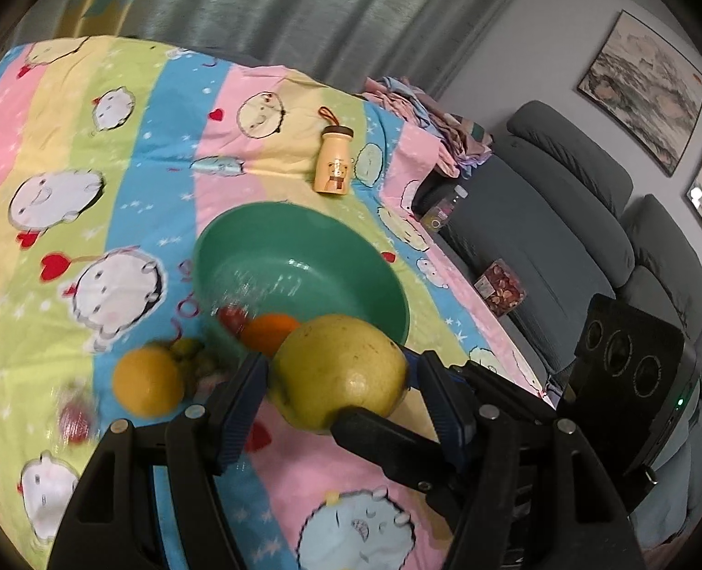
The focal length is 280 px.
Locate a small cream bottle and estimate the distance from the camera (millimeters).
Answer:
(333, 160), 500 millimeters

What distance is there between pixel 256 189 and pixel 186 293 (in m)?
0.249

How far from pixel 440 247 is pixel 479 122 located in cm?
82.8

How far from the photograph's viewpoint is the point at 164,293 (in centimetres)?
23.3

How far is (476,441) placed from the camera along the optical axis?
6.8cm

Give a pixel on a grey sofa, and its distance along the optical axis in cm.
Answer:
(575, 224), 68.6 cm

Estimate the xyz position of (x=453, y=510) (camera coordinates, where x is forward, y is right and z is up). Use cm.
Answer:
(6.4, 3.3, -7.2)

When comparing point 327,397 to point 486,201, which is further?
point 486,201

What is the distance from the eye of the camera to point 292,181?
1.709 ft

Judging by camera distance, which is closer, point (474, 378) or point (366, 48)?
point (474, 378)

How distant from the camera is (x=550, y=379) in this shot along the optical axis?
64.3 cm

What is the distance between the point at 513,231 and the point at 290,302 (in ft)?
2.262

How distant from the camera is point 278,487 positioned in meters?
0.169

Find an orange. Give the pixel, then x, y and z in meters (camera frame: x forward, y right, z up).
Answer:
(269,331), at (0.218, -0.066, -0.037)

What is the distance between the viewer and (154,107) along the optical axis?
0.998ft

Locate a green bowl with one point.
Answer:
(301,260)

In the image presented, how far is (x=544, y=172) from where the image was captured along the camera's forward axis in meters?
0.753

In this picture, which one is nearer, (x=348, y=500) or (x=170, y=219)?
(x=348, y=500)

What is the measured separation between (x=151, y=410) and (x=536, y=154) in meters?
1.172

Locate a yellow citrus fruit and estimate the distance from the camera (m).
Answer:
(146, 381), 0.141 m

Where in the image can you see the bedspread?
[117,136]

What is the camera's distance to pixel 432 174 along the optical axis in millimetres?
849

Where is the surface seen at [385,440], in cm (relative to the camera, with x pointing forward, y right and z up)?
(8.4, 1.2, -5.2)
